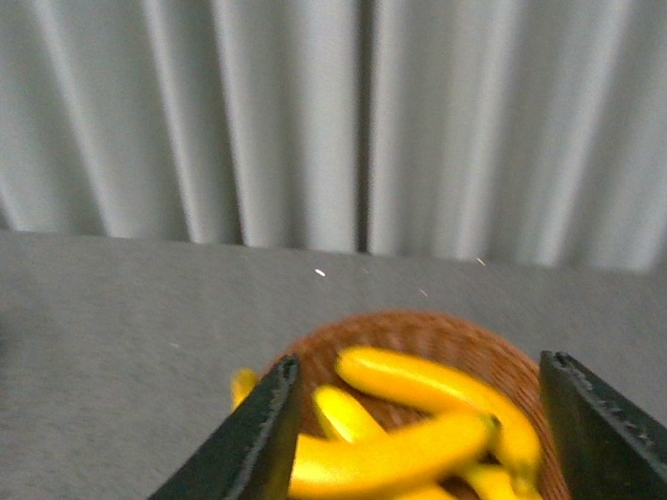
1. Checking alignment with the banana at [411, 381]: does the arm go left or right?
Right
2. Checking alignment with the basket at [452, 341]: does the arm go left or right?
Right
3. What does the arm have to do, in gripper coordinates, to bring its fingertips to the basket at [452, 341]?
0.073 m to the right, then 0.226 m down, then 0.277 m forward
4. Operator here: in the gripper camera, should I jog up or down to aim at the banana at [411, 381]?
Down
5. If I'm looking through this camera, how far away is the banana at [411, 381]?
0.418 m
